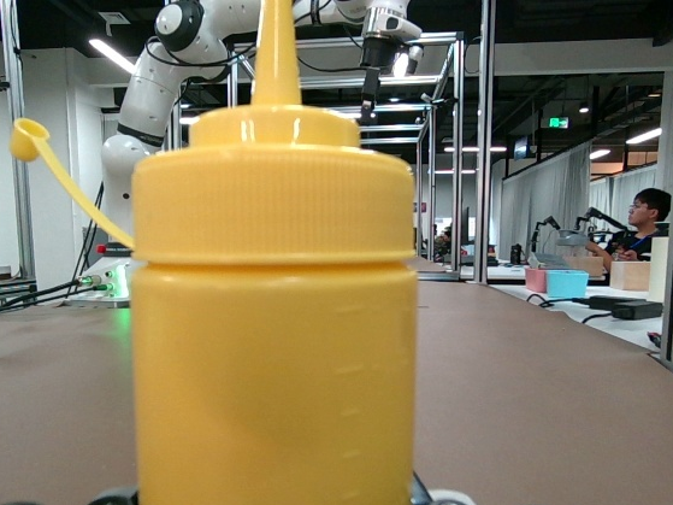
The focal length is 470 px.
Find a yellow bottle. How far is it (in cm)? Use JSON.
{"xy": [273, 288], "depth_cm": 7.7}
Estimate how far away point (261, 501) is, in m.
0.081
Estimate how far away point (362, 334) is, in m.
0.083
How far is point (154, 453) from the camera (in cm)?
8.7
